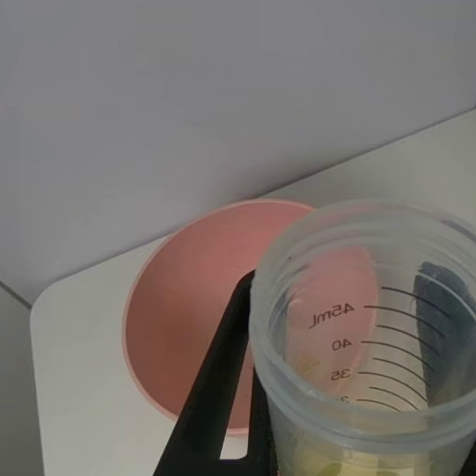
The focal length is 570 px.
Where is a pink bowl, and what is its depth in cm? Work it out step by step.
Pixel: (194, 271)
Endpoints: (135, 381), (251, 201)
Size in the image = sqrt((251 - 135)^2 + (381 - 201)^2) = 214 px
Actual size ≈ 13.1 cm
Depth = focal length * actual size / size in the image = 570 * 13.1 / 214 = 34.9 cm
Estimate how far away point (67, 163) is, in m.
0.37
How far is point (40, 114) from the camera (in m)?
0.33
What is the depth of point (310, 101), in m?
0.40
